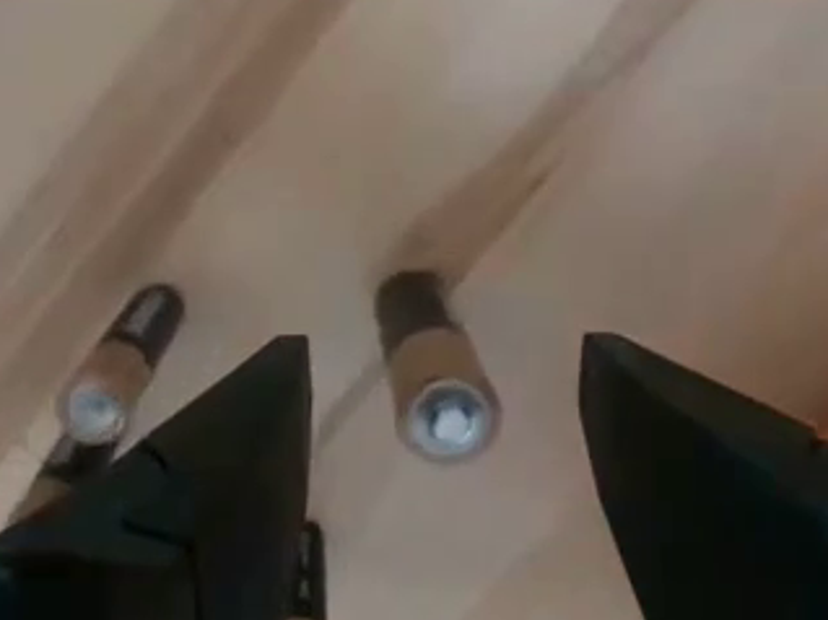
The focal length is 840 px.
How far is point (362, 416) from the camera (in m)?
0.15
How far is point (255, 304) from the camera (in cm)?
14.9
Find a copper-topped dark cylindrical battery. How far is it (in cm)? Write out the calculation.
Location: (445, 398)
Opposite edges: (389, 374), (476, 357)
Size in pixels = sqrt((476 - 389)^2 + (374 - 357)^2) = 89 px
Actual size: about 1.2 cm
Depth = focal length * actual size / size in pixels = 840 * 1.2 / 89 = 11.3 cm
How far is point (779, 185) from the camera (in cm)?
14.9
